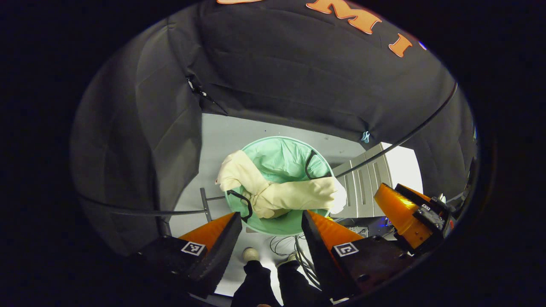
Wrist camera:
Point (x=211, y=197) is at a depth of 0.747 meters.
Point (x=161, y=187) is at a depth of 0.566 meters.
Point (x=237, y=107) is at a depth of 0.864 meters.
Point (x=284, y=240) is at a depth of 0.629 meters.
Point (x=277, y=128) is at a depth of 1.005 meters.
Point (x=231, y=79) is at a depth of 0.654 meters.
